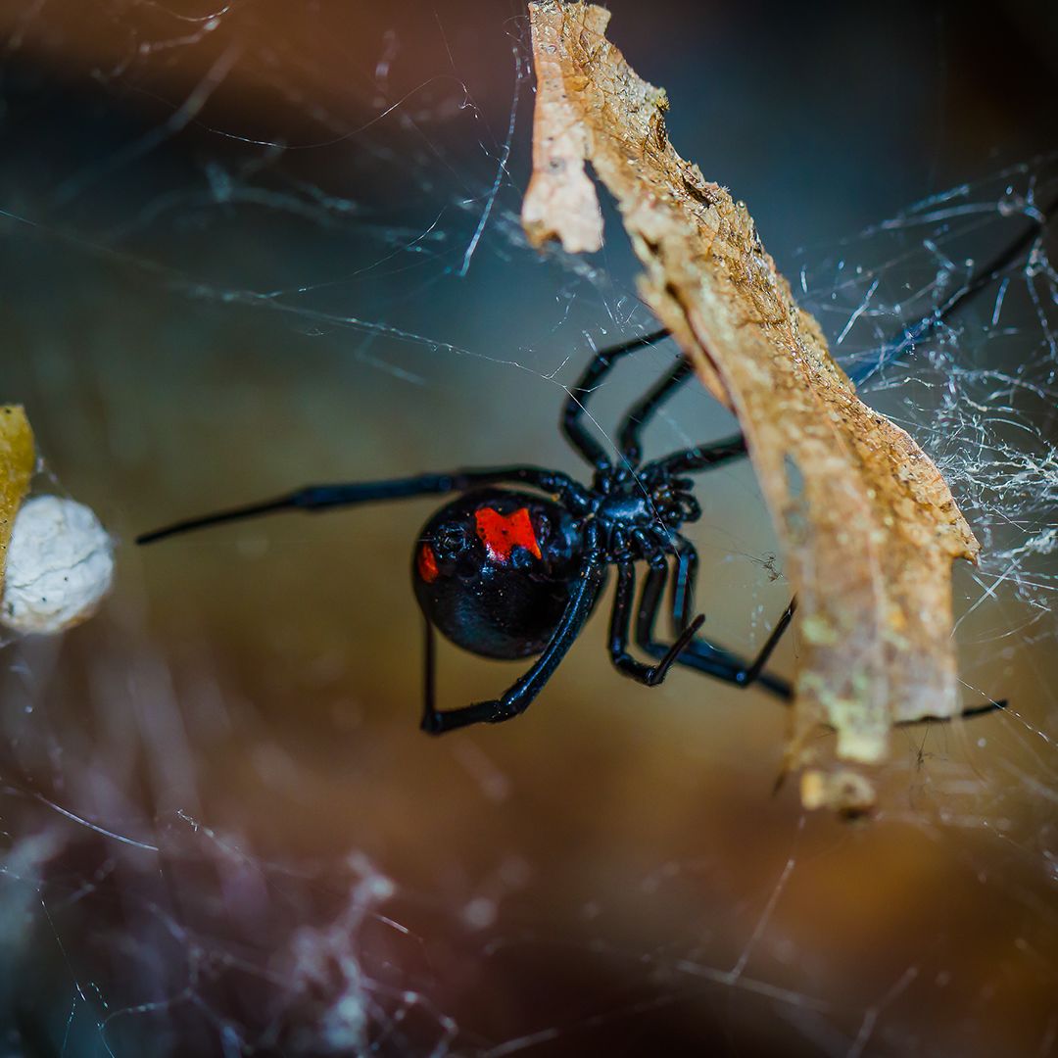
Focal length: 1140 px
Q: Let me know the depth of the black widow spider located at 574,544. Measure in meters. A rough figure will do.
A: Roughly 0.06 metres
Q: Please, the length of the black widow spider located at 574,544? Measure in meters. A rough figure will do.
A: Roughly 0.05 metres
